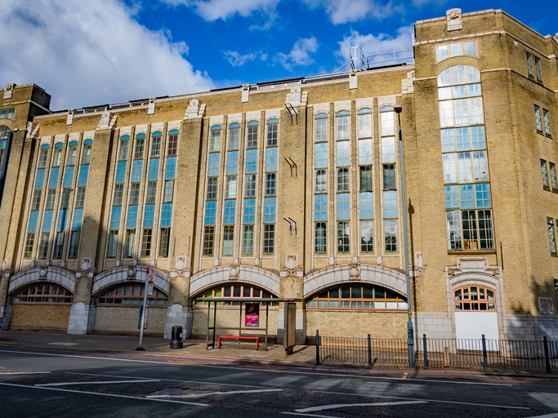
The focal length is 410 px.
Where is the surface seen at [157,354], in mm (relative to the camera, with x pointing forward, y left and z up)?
(20489, 5996, -7184)

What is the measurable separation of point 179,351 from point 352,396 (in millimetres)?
13273

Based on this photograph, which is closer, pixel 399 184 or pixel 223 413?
pixel 223 413

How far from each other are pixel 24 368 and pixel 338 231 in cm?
1784

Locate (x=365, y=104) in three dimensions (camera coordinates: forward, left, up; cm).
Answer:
(2761, -579, 701)

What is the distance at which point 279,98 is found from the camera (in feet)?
97.8

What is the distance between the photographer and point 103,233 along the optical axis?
31428 millimetres

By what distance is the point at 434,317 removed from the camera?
2261 centimetres

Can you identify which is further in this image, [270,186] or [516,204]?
[270,186]

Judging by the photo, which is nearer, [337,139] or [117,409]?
[117,409]

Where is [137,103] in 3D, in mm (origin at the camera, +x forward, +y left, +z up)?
(35038, 11900, 8914)

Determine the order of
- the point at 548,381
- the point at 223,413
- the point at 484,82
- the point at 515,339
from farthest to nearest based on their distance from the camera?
the point at 484,82 > the point at 515,339 > the point at 548,381 > the point at 223,413

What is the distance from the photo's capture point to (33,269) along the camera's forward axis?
105 feet

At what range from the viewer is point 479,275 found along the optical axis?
22.5 meters

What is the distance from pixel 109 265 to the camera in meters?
30.6

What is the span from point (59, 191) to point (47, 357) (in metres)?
19.4

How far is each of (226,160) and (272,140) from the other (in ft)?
12.2

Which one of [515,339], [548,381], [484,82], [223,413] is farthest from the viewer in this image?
[484,82]

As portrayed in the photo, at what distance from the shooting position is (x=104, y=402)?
9.31 metres

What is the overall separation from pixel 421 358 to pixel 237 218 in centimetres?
1462

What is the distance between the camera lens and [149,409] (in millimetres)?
8867

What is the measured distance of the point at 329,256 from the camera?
2594cm

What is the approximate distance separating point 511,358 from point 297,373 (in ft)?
38.7
